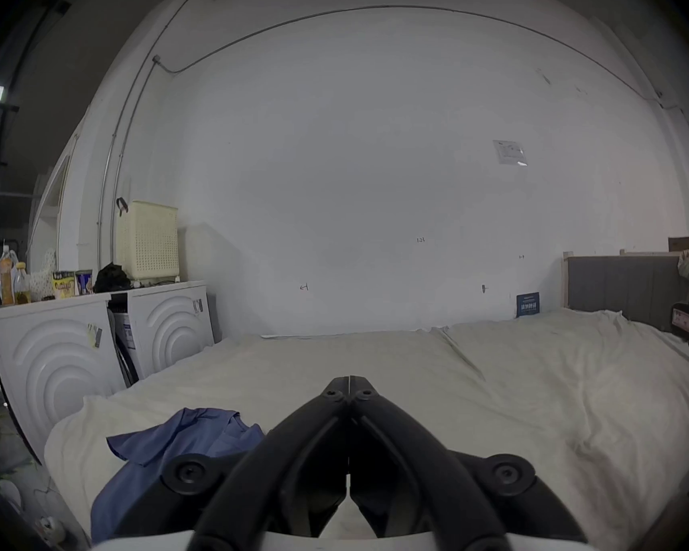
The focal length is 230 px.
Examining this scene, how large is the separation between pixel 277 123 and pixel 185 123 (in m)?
0.962

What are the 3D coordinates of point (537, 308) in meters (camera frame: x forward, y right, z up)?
(1.027, 1.142, -0.190)

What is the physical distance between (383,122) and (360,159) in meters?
0.277

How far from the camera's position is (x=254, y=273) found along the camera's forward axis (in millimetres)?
1281

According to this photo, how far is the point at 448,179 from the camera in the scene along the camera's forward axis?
3.574ft

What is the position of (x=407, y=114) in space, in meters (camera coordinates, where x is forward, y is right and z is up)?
(1.099, 0.365, 0.945)

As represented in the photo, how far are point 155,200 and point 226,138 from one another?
81.8 centimetres

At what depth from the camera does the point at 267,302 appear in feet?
4.185

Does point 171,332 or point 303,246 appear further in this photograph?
point 303,246

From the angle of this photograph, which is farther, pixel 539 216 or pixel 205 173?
pixel 205 173

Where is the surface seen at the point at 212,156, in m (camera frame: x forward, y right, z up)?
(1.303, -0.935, 0.846)

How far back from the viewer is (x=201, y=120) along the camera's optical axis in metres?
1.315

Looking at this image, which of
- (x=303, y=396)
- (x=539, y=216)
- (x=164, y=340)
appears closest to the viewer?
(x=303, y=396)

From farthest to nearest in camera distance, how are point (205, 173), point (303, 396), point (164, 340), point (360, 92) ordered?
point (205, 173) > point (360, 92) > point (164, 340) > point (303, 396)

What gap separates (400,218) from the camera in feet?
3.747

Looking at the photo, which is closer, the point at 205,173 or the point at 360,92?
the point at 360,92

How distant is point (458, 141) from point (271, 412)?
1499mm

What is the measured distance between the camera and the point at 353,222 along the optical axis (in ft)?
3.874

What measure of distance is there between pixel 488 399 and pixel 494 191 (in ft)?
3.649

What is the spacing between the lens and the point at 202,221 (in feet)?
4.364

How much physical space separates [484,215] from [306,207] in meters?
0.982

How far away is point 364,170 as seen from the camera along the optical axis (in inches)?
45.61

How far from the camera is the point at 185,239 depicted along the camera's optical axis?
1361 mm
